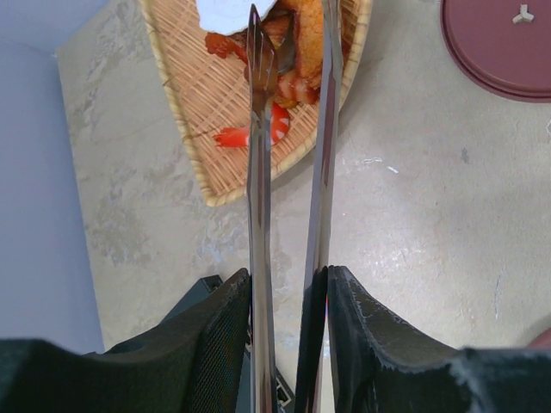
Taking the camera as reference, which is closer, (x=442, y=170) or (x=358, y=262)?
(x=442, y=170)

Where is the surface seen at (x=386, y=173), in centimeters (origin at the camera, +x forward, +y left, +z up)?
(28.6, -8.7, 2.6)

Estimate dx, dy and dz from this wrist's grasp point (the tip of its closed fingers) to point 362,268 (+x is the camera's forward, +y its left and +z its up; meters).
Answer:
(0.149, -0.063, -0.025)

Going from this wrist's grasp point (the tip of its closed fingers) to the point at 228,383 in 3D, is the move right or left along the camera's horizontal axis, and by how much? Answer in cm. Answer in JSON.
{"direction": "left", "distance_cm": 2.0}

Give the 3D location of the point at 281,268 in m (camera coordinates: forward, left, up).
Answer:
(0.342, -0.007, -0.056)

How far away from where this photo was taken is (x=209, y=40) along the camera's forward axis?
0.341 metres

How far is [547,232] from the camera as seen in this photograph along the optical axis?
0.732ft

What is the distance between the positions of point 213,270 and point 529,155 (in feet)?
0.981

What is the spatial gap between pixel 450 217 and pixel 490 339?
0.292ft

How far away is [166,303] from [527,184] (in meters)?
0.374

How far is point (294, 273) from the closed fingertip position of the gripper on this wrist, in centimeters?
19.0

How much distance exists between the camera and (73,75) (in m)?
0.541

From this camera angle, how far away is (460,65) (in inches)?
9.83

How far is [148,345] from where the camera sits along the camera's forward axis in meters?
0.075

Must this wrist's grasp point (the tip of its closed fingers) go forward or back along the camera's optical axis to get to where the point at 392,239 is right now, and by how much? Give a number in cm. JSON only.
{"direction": "forward", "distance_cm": 13.5}

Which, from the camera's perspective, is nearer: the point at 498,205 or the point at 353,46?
the point at 498,205

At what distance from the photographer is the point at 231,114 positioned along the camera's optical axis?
361 mm

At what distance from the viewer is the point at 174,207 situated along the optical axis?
1.395 ft

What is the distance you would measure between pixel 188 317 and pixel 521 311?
0.775 ft

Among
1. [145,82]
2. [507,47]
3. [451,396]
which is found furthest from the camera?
[145,82]

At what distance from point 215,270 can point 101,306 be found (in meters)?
0.211

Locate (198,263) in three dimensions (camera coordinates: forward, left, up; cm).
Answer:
(40.3, 8.0, -6.1)

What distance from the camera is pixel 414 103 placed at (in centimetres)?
27.3

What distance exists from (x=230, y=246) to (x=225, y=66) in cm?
17.5

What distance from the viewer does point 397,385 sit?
51mm

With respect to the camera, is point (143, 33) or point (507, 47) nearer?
point (507, 47)

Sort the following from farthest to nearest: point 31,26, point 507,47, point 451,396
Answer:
point 31,26
point 507,47
point 451,396
